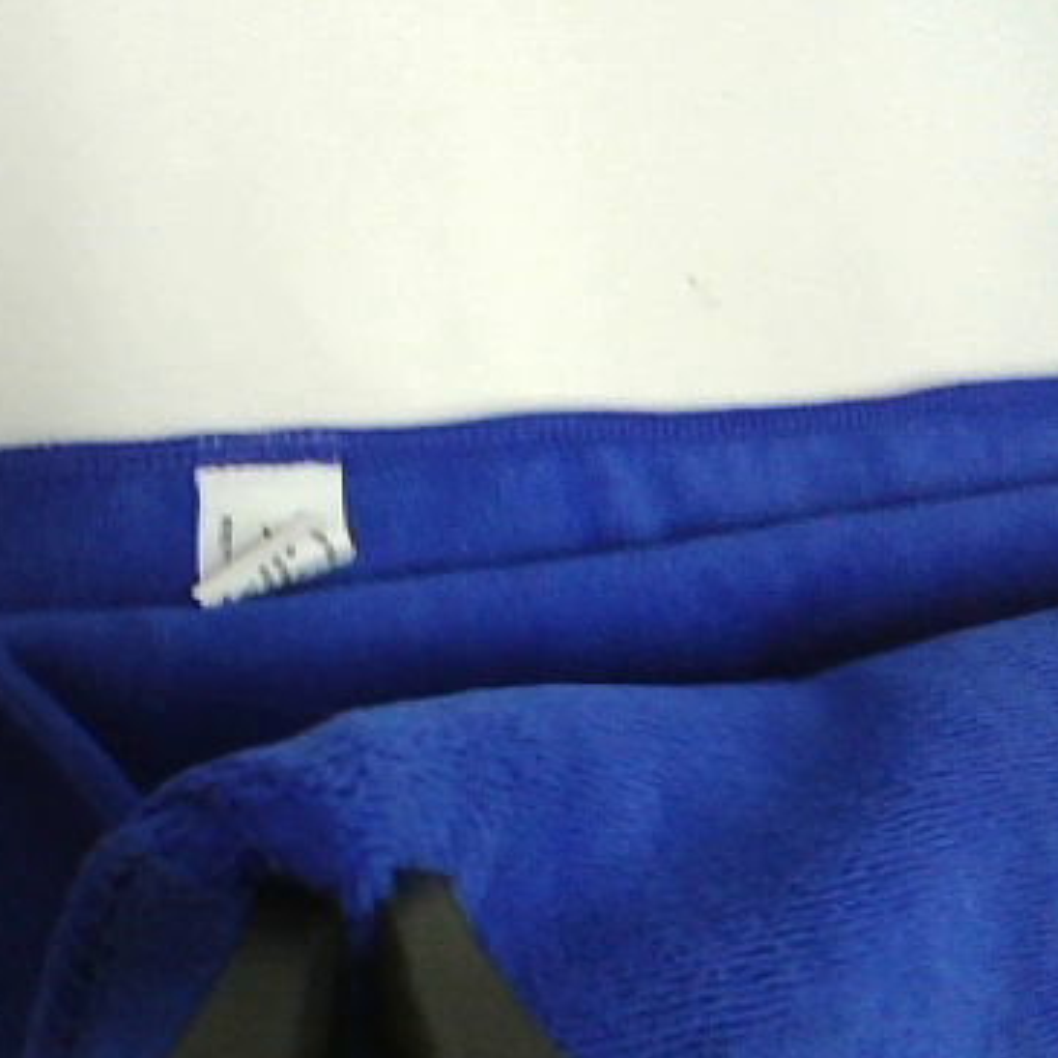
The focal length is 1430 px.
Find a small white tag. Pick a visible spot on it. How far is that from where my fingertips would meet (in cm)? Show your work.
Where the fingertips would meet: pixel (344, 979), depth ~ 12.1 cm
Small white tag: pixel (271, 520), depth ~ 22.8 cm
Forward = object depth - fingertip depth = 22.8 - 12.1 = 10.7 cm
Right of the fingertips ~ -1.2 cm
Down from the fingertips ~ -4.5 cm
Total distance = sqrt(forward**2 + right**2 + down**2) = sqrt(10.7**2 + (-1.2)**2 + (-4.5)**2) = 11.7 cm
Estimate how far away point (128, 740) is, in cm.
20.3
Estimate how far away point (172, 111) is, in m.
0.235
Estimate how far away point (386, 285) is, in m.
0.246
